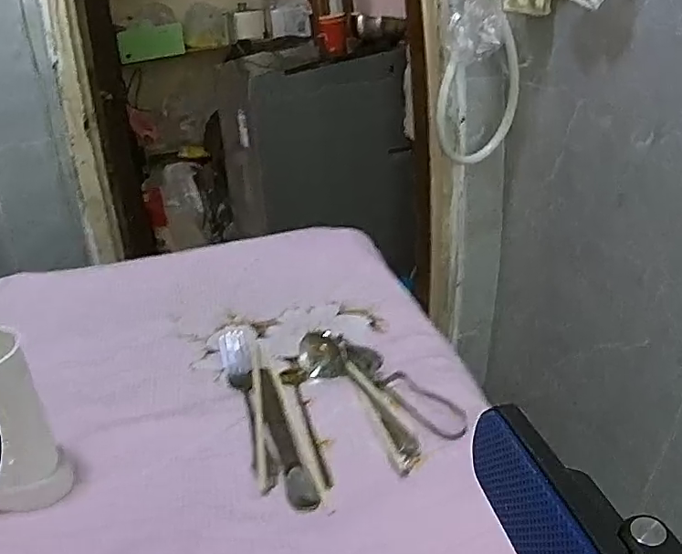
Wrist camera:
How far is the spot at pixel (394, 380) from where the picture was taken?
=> 0.47 m.
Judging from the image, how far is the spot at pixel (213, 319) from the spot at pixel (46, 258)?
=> 0.59 m.
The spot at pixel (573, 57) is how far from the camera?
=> 0.83 m.
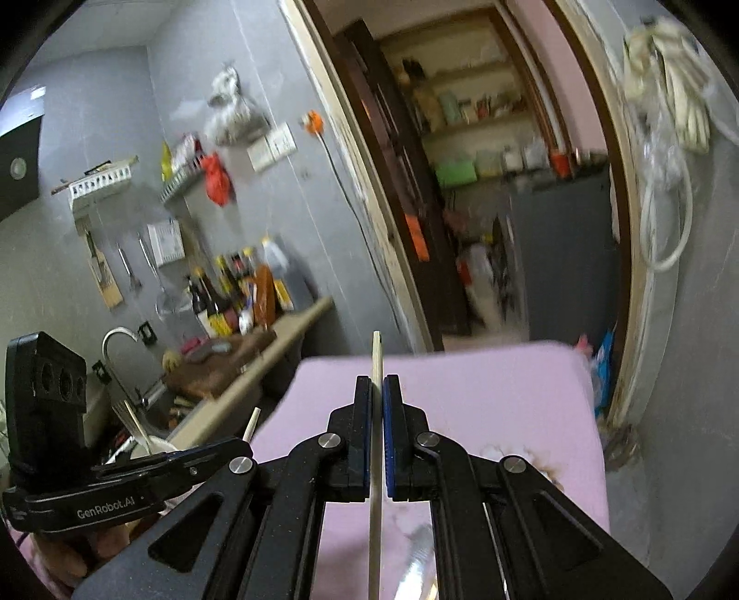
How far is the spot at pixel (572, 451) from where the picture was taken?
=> 0.21 m.
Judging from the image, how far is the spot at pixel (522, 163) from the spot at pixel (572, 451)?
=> 1.75 m.
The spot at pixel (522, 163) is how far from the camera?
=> 1.40 m.
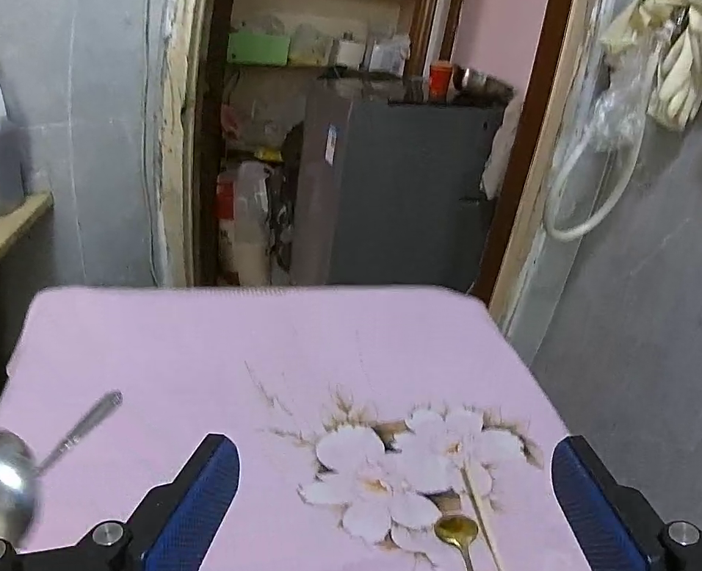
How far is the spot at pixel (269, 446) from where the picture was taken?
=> 0.31 m.
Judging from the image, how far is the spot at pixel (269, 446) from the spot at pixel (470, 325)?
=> 0.25 m.
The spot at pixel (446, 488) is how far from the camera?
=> 0.29 m.
